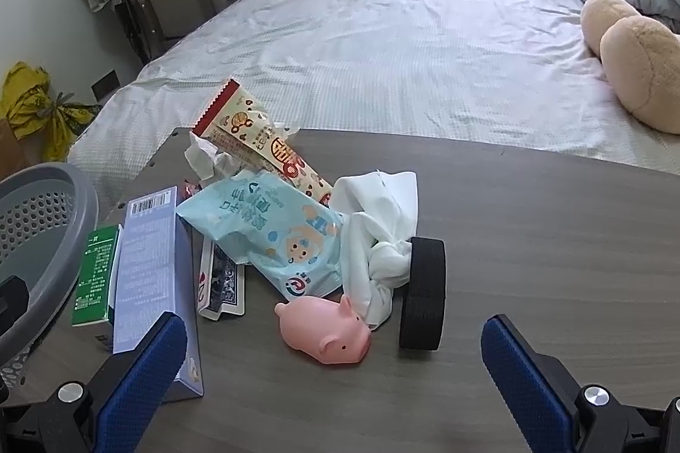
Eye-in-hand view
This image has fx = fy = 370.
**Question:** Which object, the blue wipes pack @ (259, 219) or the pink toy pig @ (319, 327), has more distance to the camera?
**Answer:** The blue wipes pack, I'd say.

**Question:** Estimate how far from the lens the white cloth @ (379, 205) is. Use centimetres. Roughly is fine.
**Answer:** Approximately 22 cm.

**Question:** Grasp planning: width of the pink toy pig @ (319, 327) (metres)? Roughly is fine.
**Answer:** Around 0.05 m across.

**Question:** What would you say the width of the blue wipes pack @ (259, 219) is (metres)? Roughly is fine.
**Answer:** 0.05 m, roughly.

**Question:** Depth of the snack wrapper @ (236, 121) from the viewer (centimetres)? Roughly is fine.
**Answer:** The camera is 24 cm from the snack wrapper @ (236, 121).

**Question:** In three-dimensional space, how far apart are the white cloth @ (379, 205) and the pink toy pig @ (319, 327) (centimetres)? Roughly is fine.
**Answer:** I get 8 cm.

